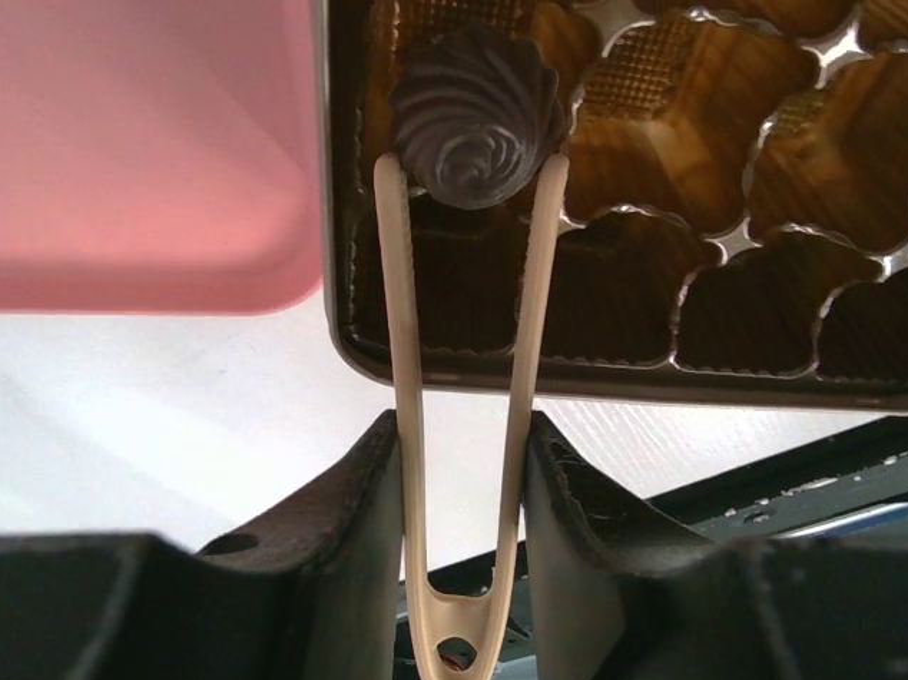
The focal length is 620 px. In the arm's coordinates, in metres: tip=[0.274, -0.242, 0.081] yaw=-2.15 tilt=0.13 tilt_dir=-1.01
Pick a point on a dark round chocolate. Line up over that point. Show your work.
Dark round chocolate: pixel (479, 118)
Where the gripper would land: (462, 377)
Error right in the image ≈ 0.003 m
Error up in the image ≈ 0.072 m
Image right, in the arm's axes = (cos(yaw), sin(yaw)) = (cos(-2.15), sin(-2.15)) = (-0.547, -0.837)
Image up, in the arm's axes = (-sin(yaw), cos(yaw)) = (0.837, -0.547)
Move = error right × image right + error up × image up = 0.003 × (-0.547, -0.837) + 0.072 × (0.837, -0.547) = (0.059, -0.042) m
New position = tip + move = (0.274, -0.242) + (0.059, -0.042) = (0.333, -0.284) m
Distance to move = √(0.059² + (-0.042)²) = 0.072 m
Lined up to begin with (within 0.02 m)? 0.072 ≥ 0.02, so no
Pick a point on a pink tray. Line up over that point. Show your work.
Pink tray: pixel (112, 115)
Where the gripper would land: (462, 377)
Error right in the image ≈ -0.089 m
Error up in the image ≈ 0.048 m
Image right, in the arm's axes = (cos(yaw), sin(yaw)) = (cos(-2.15), sin(-2.15)) = (-0.547, -0.837)
Image up, in the arm's axes = (-sin(yaw), cos(yaw)) = (0.837, -0.547)
Move = error right × image right + error up × image up = -0.089 × (-0.547, -0.837) + 0.048 × (0.837, -0.547) = (0.089, 0.048) m
New position = tip + move = (0.274, -0.242) + (0.089, 0.048) = (0.363, -0.194) m
Distance to move = √(0.089² + 0.048²) = 0.101 m
Lined up to begin with (within 0.02 m)? 0.101 ≥ 0.02, so no
